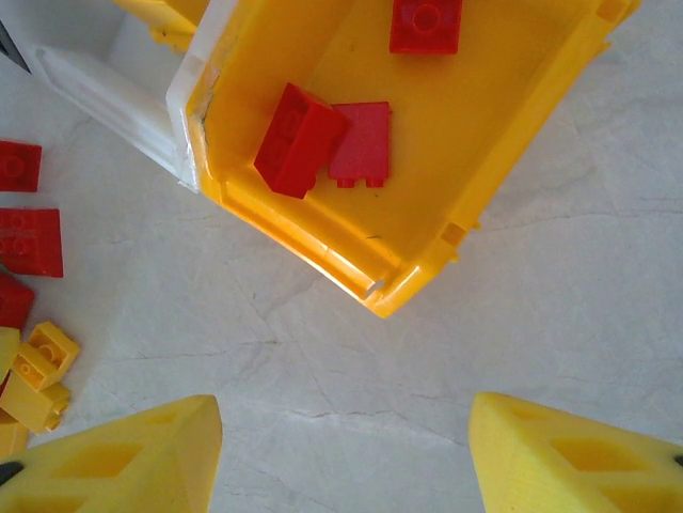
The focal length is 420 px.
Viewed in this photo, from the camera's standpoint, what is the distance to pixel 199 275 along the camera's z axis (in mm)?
267

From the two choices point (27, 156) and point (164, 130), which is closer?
point (164, 130)

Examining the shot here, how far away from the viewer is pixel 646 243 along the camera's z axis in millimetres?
211

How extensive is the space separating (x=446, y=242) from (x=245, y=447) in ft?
0.673

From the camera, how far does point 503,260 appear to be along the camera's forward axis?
227 millimetres

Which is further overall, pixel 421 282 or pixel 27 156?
pixel 27 156

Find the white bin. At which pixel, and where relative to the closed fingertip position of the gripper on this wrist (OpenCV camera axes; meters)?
(107, 91), offset (-0.122, -0.123, 0.126)

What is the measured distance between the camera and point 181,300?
0.273 m

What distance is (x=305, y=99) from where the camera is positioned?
20.2 centimetres

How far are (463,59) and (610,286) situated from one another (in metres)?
0.141

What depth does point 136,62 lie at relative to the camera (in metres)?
0.256

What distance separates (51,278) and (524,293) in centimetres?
31.0

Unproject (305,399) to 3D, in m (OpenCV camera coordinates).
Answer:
(-0.019, 0.089, 0.263)

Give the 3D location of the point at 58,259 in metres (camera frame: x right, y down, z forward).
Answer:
(-0.191, 0.001, 0.284)

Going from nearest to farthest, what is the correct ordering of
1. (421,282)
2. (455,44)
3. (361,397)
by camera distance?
1. (421,282)
2. (455,44)
3. (361,397)

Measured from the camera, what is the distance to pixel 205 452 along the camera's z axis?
8.5 cm

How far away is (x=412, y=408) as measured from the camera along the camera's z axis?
0.818ft

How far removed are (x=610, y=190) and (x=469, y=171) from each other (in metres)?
0.103
